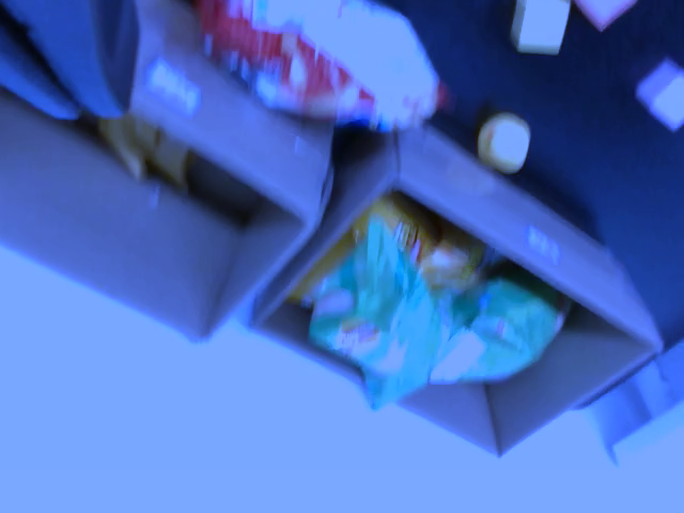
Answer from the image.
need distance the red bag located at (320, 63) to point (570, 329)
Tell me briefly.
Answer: It comes to 40.5 centimetres.
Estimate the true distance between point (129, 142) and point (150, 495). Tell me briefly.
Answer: Roughly 32.3 centimetres.
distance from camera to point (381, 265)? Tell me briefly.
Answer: Depth: 52.5 centimetres.
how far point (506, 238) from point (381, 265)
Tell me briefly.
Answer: Around 10.5 centimetres, point to point.
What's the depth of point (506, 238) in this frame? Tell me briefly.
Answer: Its depth is about 53.1 centimetres.
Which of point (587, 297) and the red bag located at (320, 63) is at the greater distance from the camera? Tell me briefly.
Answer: Point (587, 297), by depth.
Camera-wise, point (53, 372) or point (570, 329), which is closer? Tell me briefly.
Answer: point (53, 372)
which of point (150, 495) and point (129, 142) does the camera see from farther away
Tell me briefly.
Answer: That's point (129, 142).
